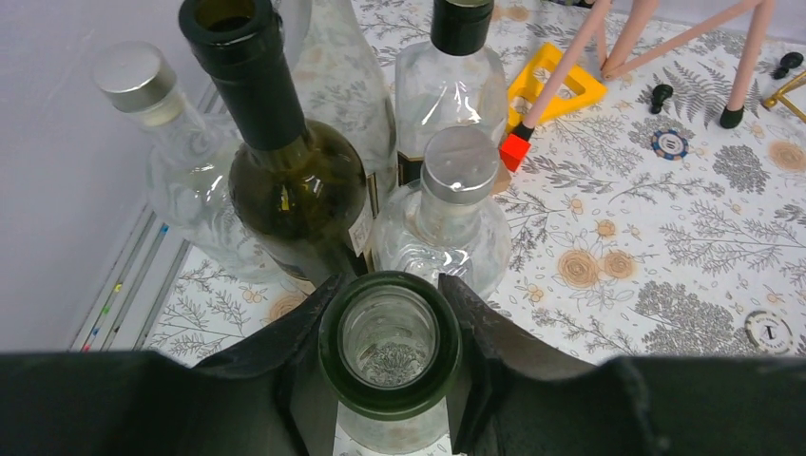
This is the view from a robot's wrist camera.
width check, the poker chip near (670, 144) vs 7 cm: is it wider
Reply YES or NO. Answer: NO.
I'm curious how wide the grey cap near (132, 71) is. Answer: 3.2 cm.
